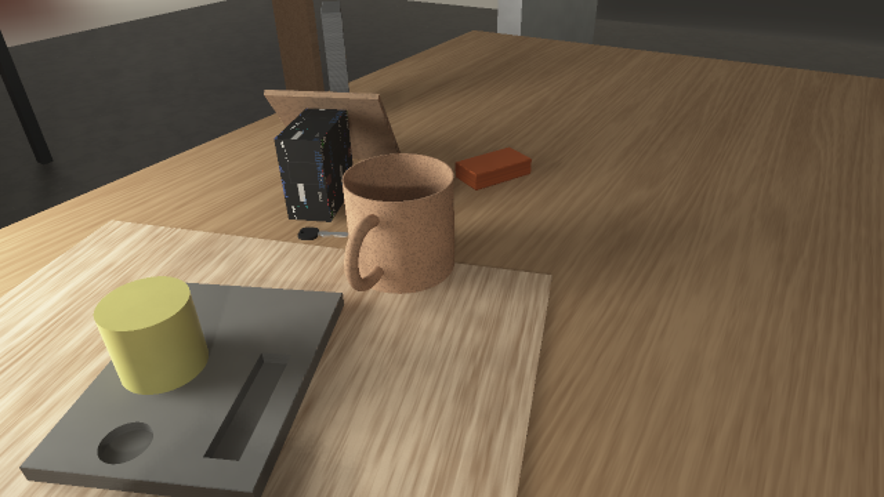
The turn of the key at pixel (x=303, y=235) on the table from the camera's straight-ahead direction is 84°.
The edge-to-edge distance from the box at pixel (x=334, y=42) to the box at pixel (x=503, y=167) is 8.8 in.
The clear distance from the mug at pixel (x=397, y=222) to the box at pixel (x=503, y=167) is 4.3 in.
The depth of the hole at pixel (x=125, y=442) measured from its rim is 0.3 in.
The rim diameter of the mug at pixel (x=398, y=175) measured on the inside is 3.3 in.
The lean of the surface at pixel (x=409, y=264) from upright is 0°.
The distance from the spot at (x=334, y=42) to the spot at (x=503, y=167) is 11.3 in.
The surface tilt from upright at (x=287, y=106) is 38°.
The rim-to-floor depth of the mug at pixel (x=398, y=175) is 3.1 in.
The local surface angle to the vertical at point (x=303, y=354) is 90°.
